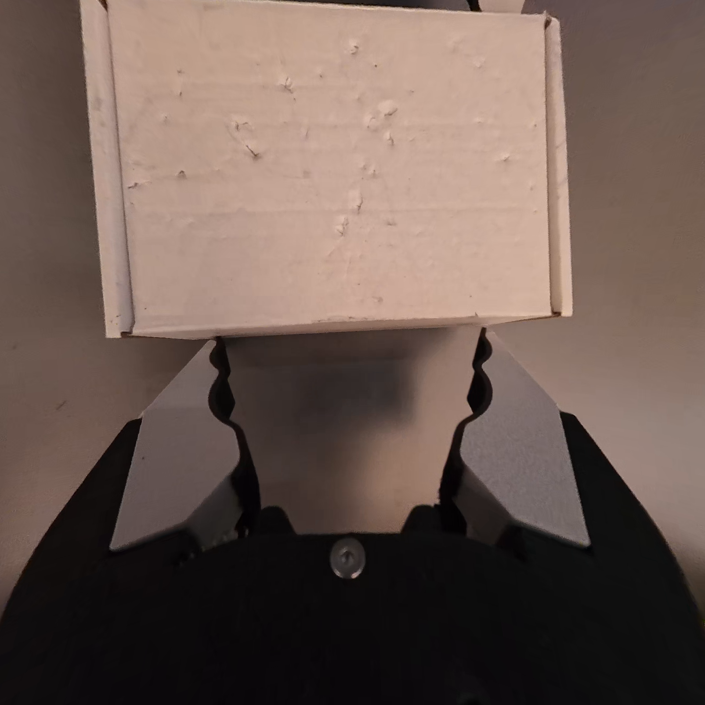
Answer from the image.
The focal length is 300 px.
Q1. Pixel (432, 178) is how far from the camera?
A1. 10.2 centimeters

Q2. Which lies at a shorter distance from the camera: pixel (695, 434) or pixel (399, 125)?
A2. pixel (399, 125)

Q3. How far is pixel (418, 477) from me, looking through this camera?
A3. 16.4 centimeters

